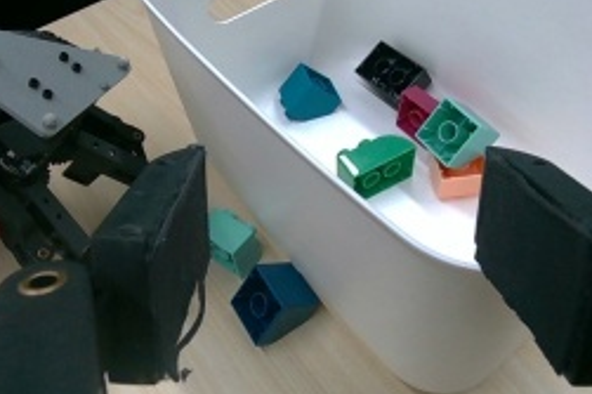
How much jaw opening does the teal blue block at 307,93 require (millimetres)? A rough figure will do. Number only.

40

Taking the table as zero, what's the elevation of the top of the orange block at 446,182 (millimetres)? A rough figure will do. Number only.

28

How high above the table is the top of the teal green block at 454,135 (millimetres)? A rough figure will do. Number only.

58

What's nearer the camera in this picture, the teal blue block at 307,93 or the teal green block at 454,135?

teal green block

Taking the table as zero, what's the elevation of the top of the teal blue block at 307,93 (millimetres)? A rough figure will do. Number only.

37

